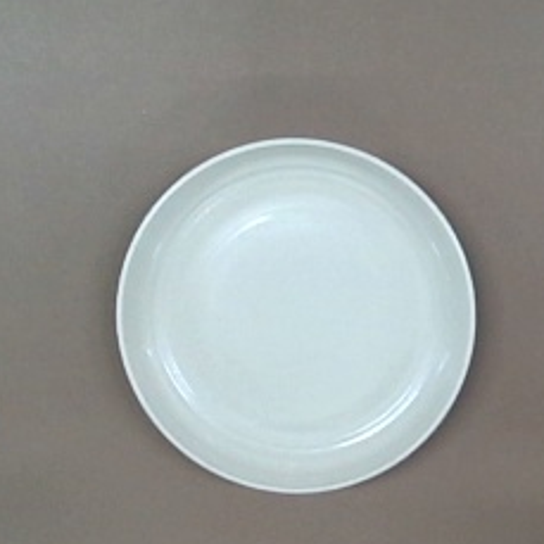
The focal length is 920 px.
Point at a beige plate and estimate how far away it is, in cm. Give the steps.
Location: (293, 312)
Opposite edges: (115, 315), (476, 315)
Size in pixels = 476 - 115 = 361 px
Real size ~ 20.0 cm
Distance from the camera = focal length * real size / size in pixels = 920 * 20.0 / 361 = 51.0 cm
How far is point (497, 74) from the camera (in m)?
0.510
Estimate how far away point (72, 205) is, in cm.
52.6
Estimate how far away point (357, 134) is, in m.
0.517
